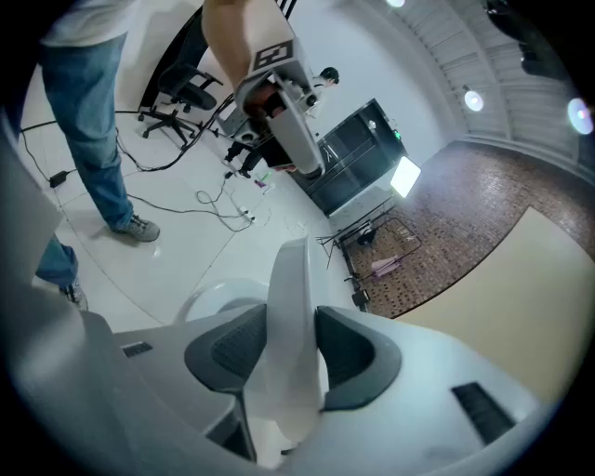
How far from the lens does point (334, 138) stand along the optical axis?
3.184m

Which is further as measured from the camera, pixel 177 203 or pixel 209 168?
pixel 209 168

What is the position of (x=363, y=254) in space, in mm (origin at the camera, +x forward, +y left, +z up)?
(2951, -1552, -413)

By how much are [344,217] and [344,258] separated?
4.215ft

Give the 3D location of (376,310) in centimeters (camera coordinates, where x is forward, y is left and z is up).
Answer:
(193.7, -135.2, -120.7)

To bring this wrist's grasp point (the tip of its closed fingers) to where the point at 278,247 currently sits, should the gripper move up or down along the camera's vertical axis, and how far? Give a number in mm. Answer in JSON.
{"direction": "down", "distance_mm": 64}

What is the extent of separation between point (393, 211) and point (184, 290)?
12.957 ft

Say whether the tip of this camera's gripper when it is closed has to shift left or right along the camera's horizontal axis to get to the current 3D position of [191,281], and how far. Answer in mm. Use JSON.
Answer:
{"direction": "left", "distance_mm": 507}

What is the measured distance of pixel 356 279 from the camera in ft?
8.251

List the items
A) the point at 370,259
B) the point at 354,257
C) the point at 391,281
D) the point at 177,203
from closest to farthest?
the point at 177,203 → the point at 391,281 → the point at 370,259 → the point at 354,257

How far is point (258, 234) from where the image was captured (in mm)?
1246

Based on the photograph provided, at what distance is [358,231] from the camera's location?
3.300 m

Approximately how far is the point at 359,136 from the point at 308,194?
2.186 m

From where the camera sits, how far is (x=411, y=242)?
221.5 cm

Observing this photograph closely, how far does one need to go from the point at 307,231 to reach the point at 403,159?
1639 mm

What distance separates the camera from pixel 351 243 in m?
3.350

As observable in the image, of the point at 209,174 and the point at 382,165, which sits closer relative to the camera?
the point at 209,174

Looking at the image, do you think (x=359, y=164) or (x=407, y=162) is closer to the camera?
(x=407, y=162)

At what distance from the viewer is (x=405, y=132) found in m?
2.726

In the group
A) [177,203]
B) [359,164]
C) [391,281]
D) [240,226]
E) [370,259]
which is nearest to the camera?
[177,203]

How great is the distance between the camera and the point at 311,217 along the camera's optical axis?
3009mm

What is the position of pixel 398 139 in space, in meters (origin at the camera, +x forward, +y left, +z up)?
(2.904, -2.893, 2.657)

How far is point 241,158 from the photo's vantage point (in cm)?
192.3

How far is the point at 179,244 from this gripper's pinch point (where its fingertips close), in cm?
80.7

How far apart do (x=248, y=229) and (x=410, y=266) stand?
2.568 meters

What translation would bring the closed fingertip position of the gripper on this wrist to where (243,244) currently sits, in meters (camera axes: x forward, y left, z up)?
(0.921, 0.375, -0.016)

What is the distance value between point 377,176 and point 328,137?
1.807 m
